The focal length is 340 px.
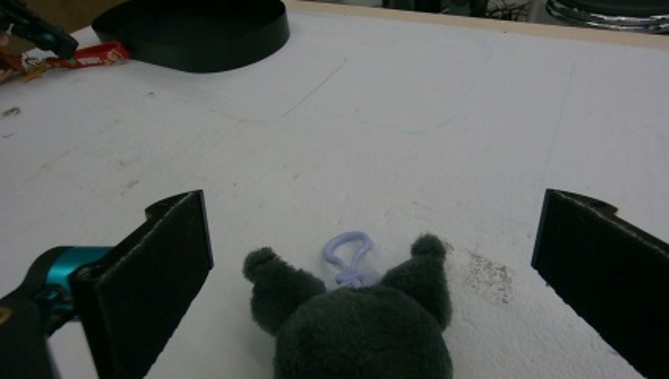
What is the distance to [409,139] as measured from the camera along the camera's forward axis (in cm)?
25.7

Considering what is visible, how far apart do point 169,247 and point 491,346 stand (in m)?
0.144

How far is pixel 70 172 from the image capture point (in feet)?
0.917

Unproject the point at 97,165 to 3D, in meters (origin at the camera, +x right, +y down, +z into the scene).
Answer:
(-0.197, -0.020, 0.283)

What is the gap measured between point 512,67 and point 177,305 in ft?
1.110

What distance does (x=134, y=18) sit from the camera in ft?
1.705

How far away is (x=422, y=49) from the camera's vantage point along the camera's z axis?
35.6 cm

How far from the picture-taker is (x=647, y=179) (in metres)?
0.206

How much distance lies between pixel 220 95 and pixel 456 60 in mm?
234

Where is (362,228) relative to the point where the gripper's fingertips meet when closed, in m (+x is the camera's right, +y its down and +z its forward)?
(0.008, 0.017, 0.093)

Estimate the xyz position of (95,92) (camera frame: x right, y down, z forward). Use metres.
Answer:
(-0.267, -0.108, 0.380)

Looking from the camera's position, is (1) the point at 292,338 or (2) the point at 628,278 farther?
(1) the point at 292,338

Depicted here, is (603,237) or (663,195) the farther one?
(663,195)

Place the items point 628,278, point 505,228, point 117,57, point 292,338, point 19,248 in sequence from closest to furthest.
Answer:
point 628,278 < point 292,338 < point 505,228 < point 19,248 < point 117,57

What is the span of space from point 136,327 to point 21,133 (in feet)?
1.296

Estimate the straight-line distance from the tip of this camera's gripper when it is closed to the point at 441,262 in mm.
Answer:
64

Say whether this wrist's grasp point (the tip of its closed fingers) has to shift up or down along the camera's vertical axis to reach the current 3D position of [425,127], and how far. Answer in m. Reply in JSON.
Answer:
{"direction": "up", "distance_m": 0.054}

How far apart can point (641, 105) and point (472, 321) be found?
22.7 cm

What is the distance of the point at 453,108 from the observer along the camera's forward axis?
0.278 m

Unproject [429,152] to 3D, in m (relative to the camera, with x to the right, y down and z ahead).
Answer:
(0.068, -0.026, 0.245)

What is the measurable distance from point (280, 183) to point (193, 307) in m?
0.096

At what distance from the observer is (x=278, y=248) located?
0.202m

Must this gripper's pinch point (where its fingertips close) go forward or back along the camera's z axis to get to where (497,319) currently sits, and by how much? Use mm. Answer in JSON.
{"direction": "forward", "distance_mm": 47}

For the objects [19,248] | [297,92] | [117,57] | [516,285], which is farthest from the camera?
[117,57]

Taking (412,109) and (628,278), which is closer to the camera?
(628,278)

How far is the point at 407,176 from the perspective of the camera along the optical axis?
0.231 metres

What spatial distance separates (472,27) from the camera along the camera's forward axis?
0.379m
